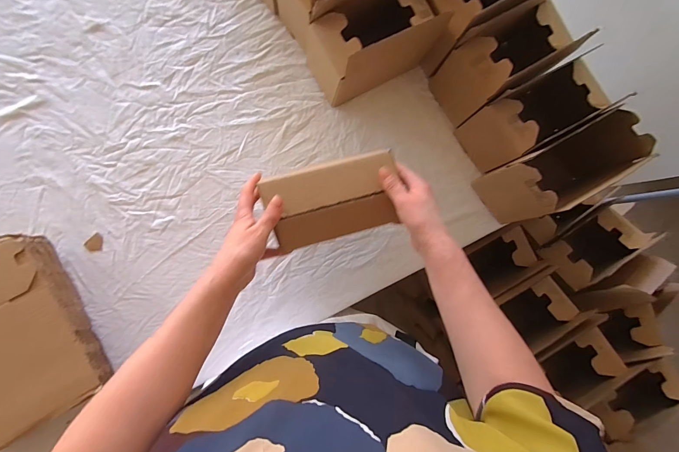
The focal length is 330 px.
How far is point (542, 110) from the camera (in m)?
0.561
